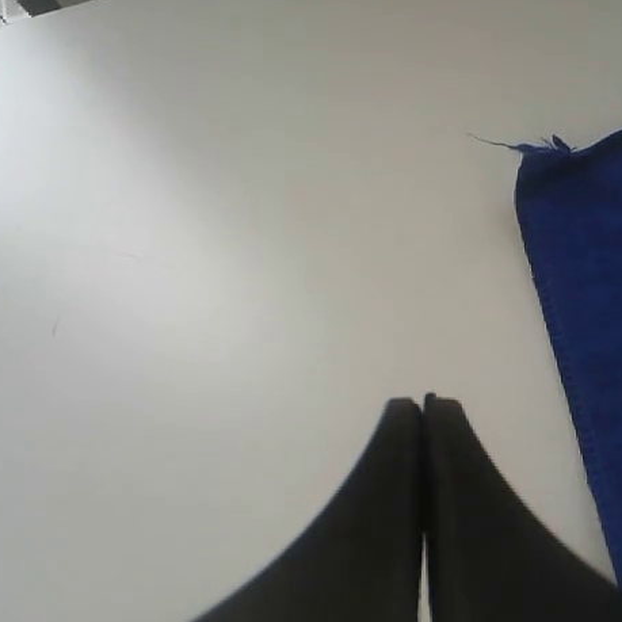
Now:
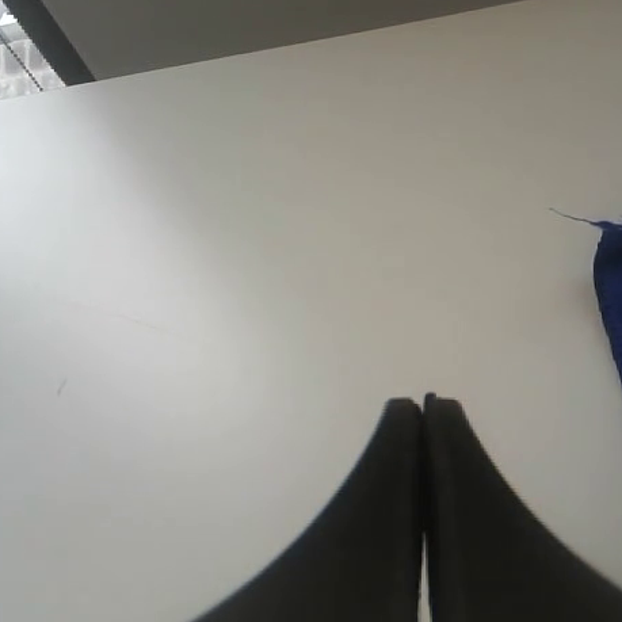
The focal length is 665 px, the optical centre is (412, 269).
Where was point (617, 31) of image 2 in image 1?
out of view
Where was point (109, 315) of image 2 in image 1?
[97, 253]
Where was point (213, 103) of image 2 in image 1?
[189, 26]
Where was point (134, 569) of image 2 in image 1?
[142, 503]
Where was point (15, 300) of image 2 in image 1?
[1, 243]
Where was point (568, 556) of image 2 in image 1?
on the gripper
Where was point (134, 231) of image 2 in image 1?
[117, 165]
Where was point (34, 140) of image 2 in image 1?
[7, 76]
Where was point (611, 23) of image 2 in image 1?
out of view
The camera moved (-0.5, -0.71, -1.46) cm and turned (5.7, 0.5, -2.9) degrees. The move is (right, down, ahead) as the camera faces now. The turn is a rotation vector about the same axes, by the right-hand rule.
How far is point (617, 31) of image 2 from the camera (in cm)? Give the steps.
Same point in image 1: out of view, so can't triangulate
Estimated depth ≈ 51.0 cm
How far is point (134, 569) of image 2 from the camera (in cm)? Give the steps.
Same point in image 1: (142, 503)
Lens distortion: small
With the camera's turn undone = (142, 503) rotated by (-5.7, -0.5, 2.9) degrees = (110, 566)
Disparity in x = 110 - 134 = -24 px
Pixels from centre = 110 - 412 = -302 px
Depth = (focal length · move right - pixels from centre · move ahead) / disparity = (665 · (-0.5) - (-302) · (-1.46)) / (-24) = (-332.5 - 440.92) / (-24) = -773.42 / (-24) = 32.2 cm
